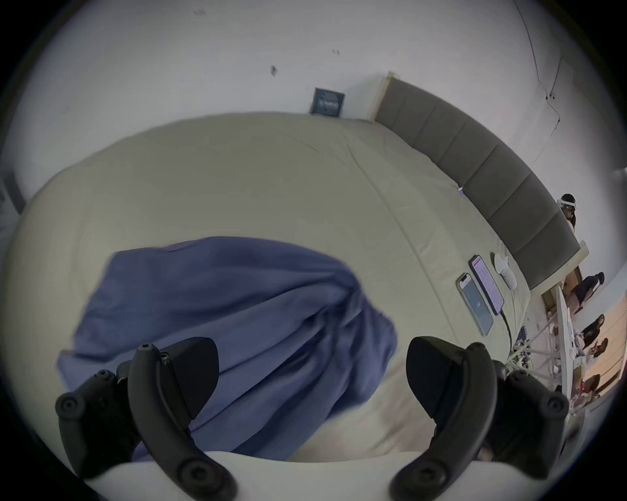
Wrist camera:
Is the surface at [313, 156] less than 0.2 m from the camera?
No.
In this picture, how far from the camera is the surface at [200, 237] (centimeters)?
26.0 cm.
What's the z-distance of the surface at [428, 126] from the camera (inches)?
25.4 in.
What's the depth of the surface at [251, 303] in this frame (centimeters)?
22.5 cm.
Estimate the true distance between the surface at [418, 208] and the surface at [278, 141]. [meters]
0.463 m.
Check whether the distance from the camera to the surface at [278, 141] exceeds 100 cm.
No.
